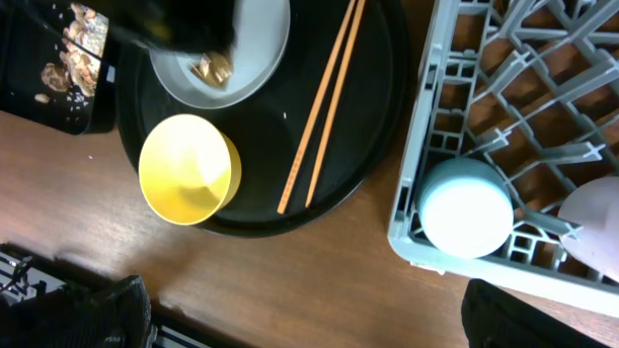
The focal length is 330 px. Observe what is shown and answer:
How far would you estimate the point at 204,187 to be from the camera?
1.312ft

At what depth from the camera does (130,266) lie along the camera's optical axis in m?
0.445

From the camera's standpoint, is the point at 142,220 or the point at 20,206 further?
the point at 20,206

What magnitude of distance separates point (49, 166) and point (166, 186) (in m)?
0.252

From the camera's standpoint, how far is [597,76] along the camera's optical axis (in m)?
0.236

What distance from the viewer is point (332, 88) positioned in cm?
35.4

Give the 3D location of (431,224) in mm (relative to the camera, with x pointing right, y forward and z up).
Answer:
(85, 231, -35)

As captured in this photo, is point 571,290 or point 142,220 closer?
point 571,290

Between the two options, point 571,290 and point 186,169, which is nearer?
point 571,290

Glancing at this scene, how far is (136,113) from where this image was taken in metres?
0.423

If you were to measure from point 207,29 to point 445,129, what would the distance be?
0.224 metres

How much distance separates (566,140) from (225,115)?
345mm

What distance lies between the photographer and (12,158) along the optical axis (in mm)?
514

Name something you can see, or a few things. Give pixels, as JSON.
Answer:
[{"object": "large grey plastic rack", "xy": [509, 54]}]

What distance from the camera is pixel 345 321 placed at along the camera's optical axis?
358 mm

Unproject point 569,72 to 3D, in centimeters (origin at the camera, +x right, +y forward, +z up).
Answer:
(22.8, 29.0, 8.9)

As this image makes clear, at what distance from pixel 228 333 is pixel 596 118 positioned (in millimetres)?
438

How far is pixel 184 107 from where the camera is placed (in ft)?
1.336
